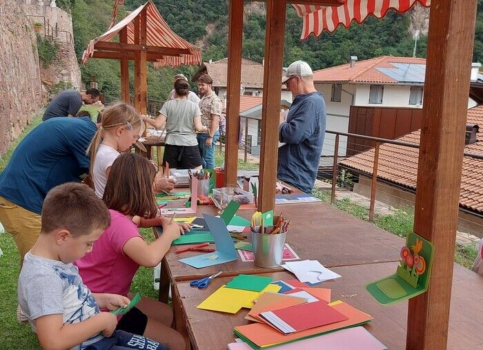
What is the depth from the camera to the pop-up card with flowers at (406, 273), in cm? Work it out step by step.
Edges: (431, 243), (381, 304)
Actual size across the line of sight ≈ 17.4 cm
Apparent size = √((431 - 381)² + (304 - 243)²) = 79 px
Focal length ≈ 420 px
Depth = focal length · actual size / apparent size = 420 · 17.4 / 79 = 92.5 cm
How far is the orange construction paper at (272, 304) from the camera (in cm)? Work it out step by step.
Edges: (245, 318), (306, 301)
Actual size across the line of sight ≈ 17.8 cm
Apparent size = √((306 - 245)² + (318 - 301)²) = 63 px
Depth = focal length · actual size / apparent size = 420 · 17.8 / 63 = 118.7 cm
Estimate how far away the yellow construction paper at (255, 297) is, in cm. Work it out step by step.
Edges: (242, 307), (278, 285)
Actual size across the line of sight ≈ 13.1 cm
Apparent size = √((278 - 242)² + (307 - 285)²) = 42 px
Depth = focal length · actual size / apparent size = 420 · 13.1 / 42 = 131.0 cm
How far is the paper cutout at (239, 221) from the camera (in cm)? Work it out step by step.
Edges: (229, 222), (250, 224)
Actual size across the line of sight ≈ 10.4 cm
Apparent size = √((250 - 229)² + (224 - 222)²) = 21 px
Depth = focal length · actual size / apparent size = 420 · 10.4 / 21 = 208.0 cm
